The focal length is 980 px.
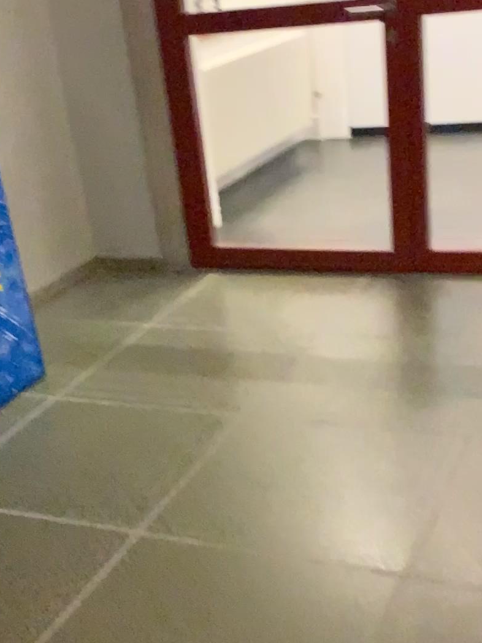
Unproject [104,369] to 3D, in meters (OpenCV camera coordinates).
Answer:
(-0.50, 0.18, 3.59)

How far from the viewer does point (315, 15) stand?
402cm

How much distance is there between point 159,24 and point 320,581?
269 cm

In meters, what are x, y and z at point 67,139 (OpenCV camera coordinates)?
(-0.80, -0.83, 4.55)

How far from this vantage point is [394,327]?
372 centimetres

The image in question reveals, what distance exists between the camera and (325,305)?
4049 millimetres

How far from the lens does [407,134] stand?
384 cm

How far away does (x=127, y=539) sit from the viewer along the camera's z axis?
249 cm

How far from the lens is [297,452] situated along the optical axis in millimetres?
2849

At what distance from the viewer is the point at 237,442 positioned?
2938 mm

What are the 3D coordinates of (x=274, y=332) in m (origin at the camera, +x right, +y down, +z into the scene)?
(0.13, 0.04, 3.79)

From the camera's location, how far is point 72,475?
286 cm

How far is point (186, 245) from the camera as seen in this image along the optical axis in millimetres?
4431
